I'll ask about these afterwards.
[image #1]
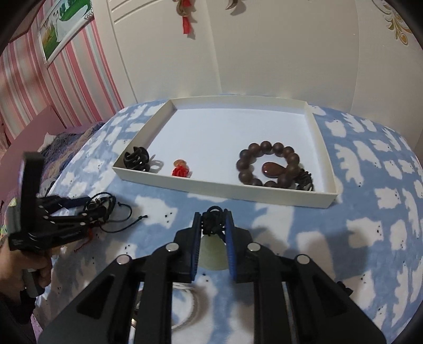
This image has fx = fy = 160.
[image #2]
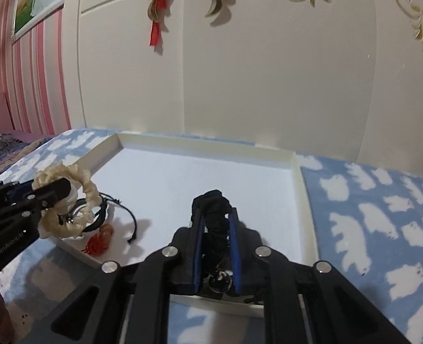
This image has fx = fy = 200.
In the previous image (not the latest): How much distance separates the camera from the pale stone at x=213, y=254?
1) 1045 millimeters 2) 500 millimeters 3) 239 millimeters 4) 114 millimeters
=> 4) 114 millimeters
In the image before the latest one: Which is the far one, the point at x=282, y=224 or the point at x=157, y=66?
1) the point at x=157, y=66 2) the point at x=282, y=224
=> 1) the point at x=157, y=66
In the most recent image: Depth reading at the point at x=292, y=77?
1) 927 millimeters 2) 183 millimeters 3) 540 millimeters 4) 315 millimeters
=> 4) 315 millimeters
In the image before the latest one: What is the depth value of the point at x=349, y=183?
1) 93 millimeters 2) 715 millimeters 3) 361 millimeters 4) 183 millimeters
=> 4) 183 millimeters
